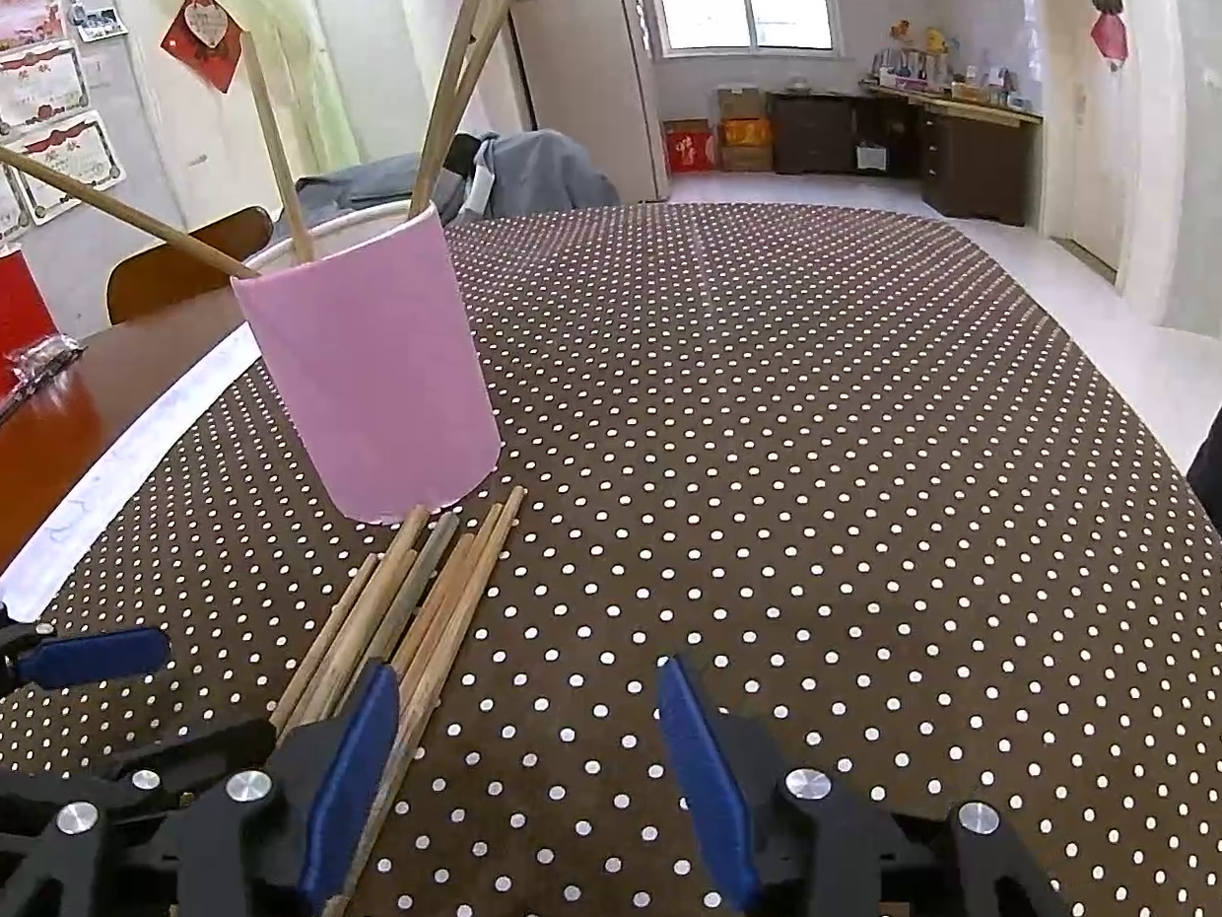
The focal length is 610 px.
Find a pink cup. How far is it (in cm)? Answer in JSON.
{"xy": [364, 335], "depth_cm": 19.1}
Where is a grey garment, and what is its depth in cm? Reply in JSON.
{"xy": [544, 171], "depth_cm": 61.8}
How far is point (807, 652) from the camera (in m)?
0.17
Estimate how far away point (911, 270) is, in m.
0.37
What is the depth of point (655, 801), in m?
0.15
